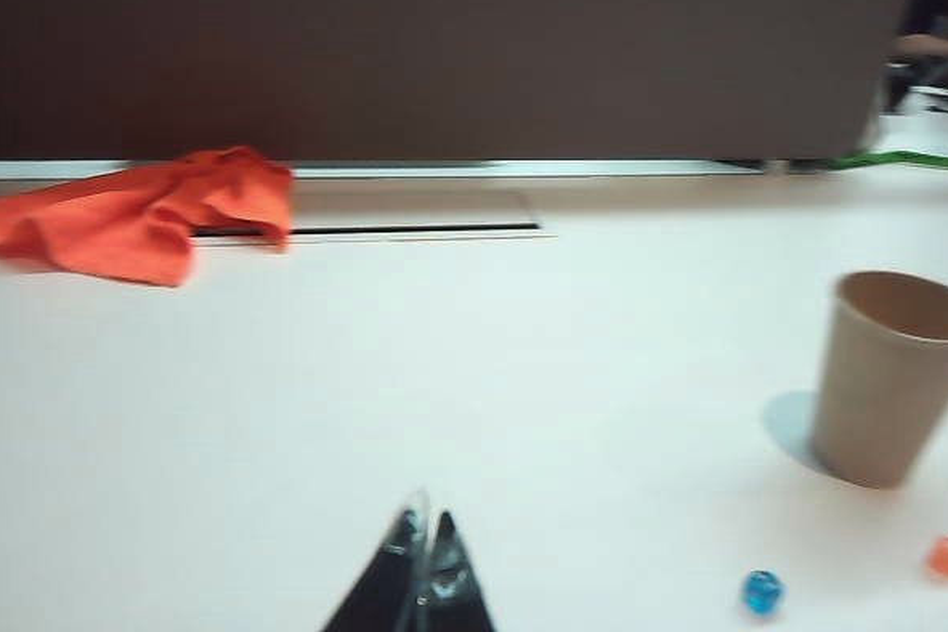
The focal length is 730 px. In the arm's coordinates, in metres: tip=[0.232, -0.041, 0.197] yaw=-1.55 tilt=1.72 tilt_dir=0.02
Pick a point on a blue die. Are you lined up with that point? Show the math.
Blue die: at (762, 591)
Going straight down, the gripper lands: below the picture
Offset right in the picture ≈ 0.119 m
Offset up in the picture ≈ 0.151 m
Picture right, in the arm's axes = (cos(yaw), sin(yaw)) = (cos(-1.55), sin(-1.55)) = (0.021, -1.000)
Picture up, in the arm's axes = (-sin(yaw), cos(yaw)) = (1.000, 0.021)
Move = offset right × picture right + offset up × picture up = 0.119 × (0.021, -1.000) + 0.151 × (1.000, 0.021) = (0.153, -0.116) m
Goal = tip + move = (0.232, -0.041) + (0.153, -0.116) = (0.385, -0.157) m
Distance to move = √(0.153² + (-0.116)²) = 0.192 m
Lined up (within 0.02 m)? 0.192 ≥ 0.02, so no
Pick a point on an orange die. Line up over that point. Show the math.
Orange die: at (943, 559)
Going straight down, the gripper lands: below the picture
Offset right in the picture ≈ 0.208 m
Offset up in the picture ≈ 0.175 m
Picture right, in the arm's axes = (cos(yaw), sin(yaw)) = (cos(-1.55), sin(-1.55)) = (0.021, -1.000)
Picture up, in the arm's axes = (-sin(yaw), cos(yaw)) = (1.000, 0.021)
Move = offset right × picture right + offset up × picture up = 0.208 × (0.021, -1.000) + 0.175 × (1.000, 0.021) = (0.179, -0.204) m
Goal = tip + move = (0.232, -0.041) + (0.179, -0.204) = (0.411, -0.245) m
Distance to move = √(0.179² + (-0.204)²) = 0.271 m
Already lined up (within 0.02 m)? 0.271 ≥ 0.02, so no
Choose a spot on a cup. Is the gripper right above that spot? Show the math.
Cup: at (899, 377)
Going straight down, the gripper lands: below the picture
Offset right in the picture ≈ 0.196 m
Offset up in the picture ≈ 0.218 m
Picture right, in the arm's axes = (cos(yaw), sin(yaw)) = (cos(-1.55), sin(-1.55)) = (0.021, -1.000)
Picture up, in the arm's axes = (-sin(yaw), cos(yaw)) = (1.000, 0.021)
Move = offset right × picture right + offset up × picture up = 0.196 × (0.021, -1.000) + 0.218 × (1.000, 0.021) = (0.222, -0.191) m
Goal = tip + move = (0.232, -0.041) + (0.222, -0.191) = (0.454, -0.232) m
Distance to move = √(0.222² + (-0.191)²) = 0.293 m
Lined up (within 0.02 m)? 0.293 ≥ 0.02, so no
